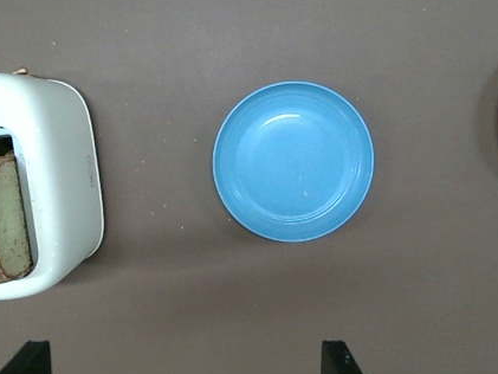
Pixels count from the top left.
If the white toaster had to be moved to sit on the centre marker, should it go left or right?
right
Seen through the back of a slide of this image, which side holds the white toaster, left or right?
right
